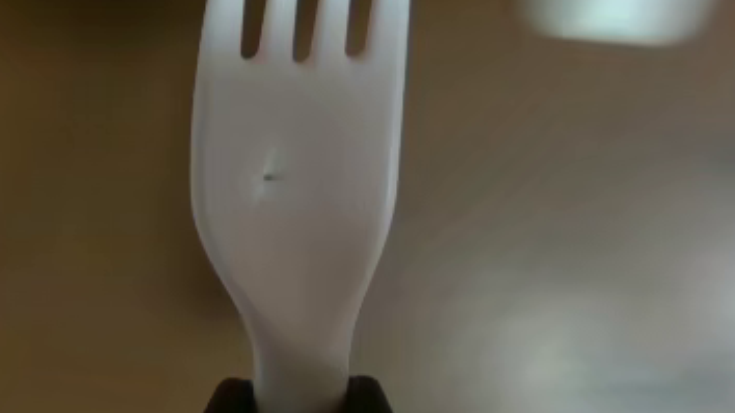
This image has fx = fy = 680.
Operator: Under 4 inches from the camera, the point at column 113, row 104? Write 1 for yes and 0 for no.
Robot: 0
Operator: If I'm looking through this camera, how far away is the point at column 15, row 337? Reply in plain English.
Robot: Measured from the camera, the point at column 15, row 337 is 9 inches away.
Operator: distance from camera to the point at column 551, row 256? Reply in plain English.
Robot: The point at column 551, row 256 lies at roughly 8 inches from the camera.
